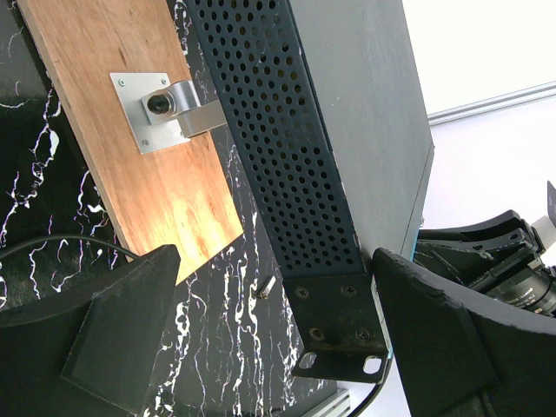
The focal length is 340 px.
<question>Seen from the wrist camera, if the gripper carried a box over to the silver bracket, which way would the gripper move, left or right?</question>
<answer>Left.</answer>
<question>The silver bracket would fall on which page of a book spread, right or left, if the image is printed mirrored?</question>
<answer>Right.</answer>
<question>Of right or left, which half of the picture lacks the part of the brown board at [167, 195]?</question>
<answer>Right.</answer>
